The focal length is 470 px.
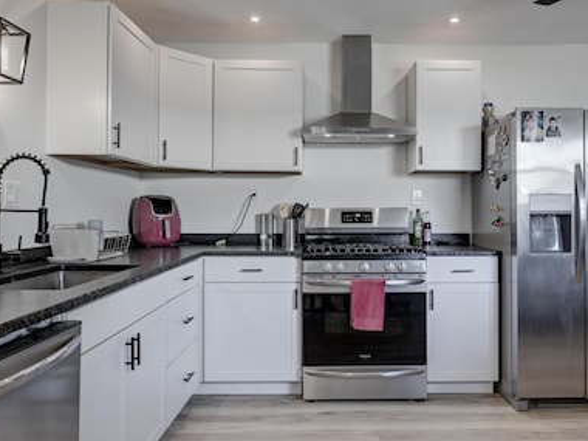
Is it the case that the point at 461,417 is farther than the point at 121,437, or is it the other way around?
the point at 461,417

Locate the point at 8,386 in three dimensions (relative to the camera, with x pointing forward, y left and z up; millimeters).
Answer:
(1127, 636, -370)

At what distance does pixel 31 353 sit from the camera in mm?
1208

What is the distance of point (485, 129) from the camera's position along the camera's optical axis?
3193 millimetres

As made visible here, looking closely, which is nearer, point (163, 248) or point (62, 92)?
point (62, 92)

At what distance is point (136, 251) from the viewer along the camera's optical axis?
3.15m

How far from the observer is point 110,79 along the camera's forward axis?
252cm

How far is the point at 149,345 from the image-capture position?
2094 millimetres

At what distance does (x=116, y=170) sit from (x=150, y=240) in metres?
0.53

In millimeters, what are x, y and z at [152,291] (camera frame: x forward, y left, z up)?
(2121, 608, -307)

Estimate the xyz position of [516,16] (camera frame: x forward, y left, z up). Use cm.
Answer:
(299, -148, 136)

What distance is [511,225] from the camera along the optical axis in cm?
274

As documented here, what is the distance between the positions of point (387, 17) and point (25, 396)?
287 cm

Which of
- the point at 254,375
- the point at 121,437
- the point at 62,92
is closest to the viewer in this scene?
the point at 121,437

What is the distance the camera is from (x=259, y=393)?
307 centimetres

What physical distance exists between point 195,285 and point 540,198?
6.89ft

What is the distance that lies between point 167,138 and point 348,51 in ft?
4.70

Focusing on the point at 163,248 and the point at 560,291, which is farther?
the point at 163,248

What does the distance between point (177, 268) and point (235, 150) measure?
45.9 inches

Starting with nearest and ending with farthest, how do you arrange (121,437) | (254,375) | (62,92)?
(121,437) < (62,92) < (254,375)

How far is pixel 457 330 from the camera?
9.66ft

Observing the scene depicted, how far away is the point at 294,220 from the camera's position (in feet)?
11.1

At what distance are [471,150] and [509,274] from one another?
93 centimetres
